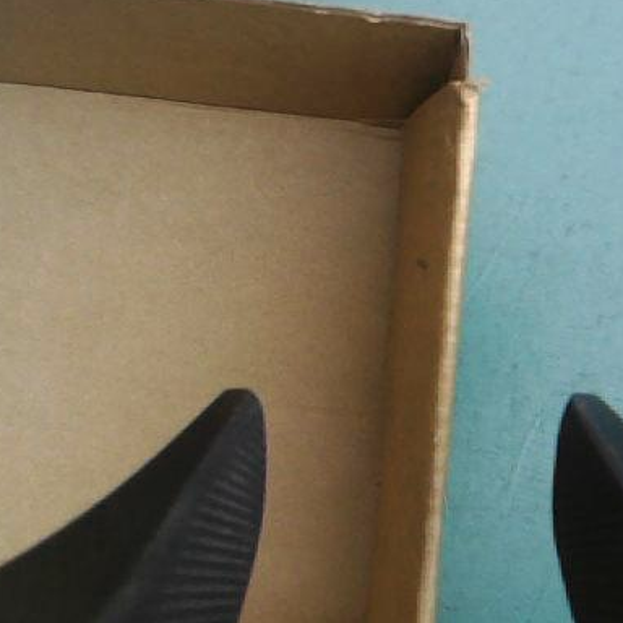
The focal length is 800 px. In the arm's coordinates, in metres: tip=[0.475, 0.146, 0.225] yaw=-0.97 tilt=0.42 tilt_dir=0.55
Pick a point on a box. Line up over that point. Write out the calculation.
Box: at (164, 195)
Where the gripper would land: (395, 365)
Gap right in the picture ≈ -0.074 m
Gap up in the picture ≈ 0.051 m
Picture right, in the arm's axes = (cos(yaw), sin(yaw)) = (cos(-0.97), sin(-0.97)) = (0.565, -0.825)
Picture up, in the arm's axes = (-sin(yaw), cos(yaw)) = (0.825, 0.565)
Move = gap right × picture right + gap up × picture up = -0.074 × (0.565, -0.825) + 0.051 × (0.825, 0.565) = (0.000, 0.090) m
New position = tip + move = (0.475, 0.146) + (0.000, 0.090) = (0.475, 0.236) m
Length of the move = √(0.000² + 0.090²) = 0.090 m
Lined up before moving (within 0.02 m)? 0.090 ≥ 0.02, so no
